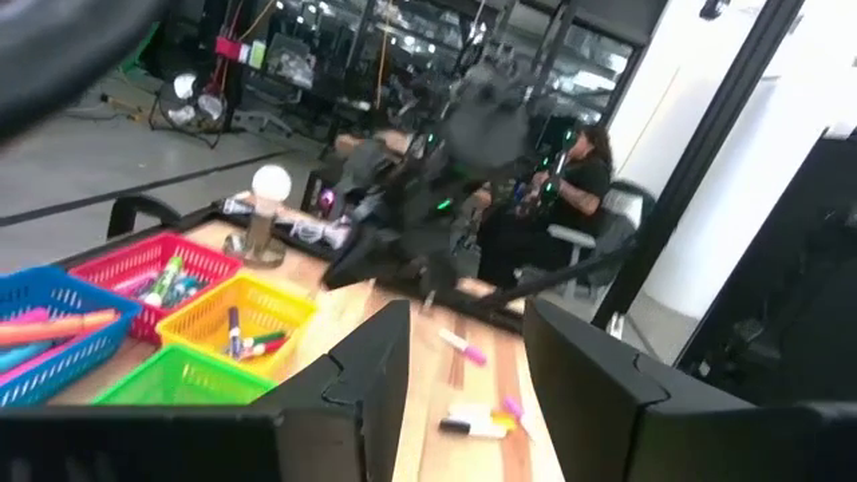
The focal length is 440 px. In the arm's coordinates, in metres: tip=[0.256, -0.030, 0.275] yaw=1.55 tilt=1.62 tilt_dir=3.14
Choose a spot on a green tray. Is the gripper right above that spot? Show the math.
Green tray: at (180, 379)
Where the gripper would land: below the picture
Error right in the picture ≈ -0.169 m
Error up in the picture ≈ 0.238 m
Picture right, in the arm's axes = (cos(yaw), sin(yaw)) = (cos(1.55), sin(1.55)) = (0.021, 1.000)
Picture up, in the arm's axes = (-sin(yaw), cos(yaw)) = (-1.000, 0.021)
Move = error right × picture right + error up × picture up = -0.169 × (0.021, 1.000) + 0.238 × (-1.000, 0.021) = (-0.242, -0.164) m
Goal = tip + move = (0.256, -0.030) + (-0.242, -0.164) = (0.014, -0.194) m
Length of the move = √((-0.242)² + (-0.164)²) = 0.292 m
Lined up (within 0.02 m)? 0.292 ≥ 0.02, so no
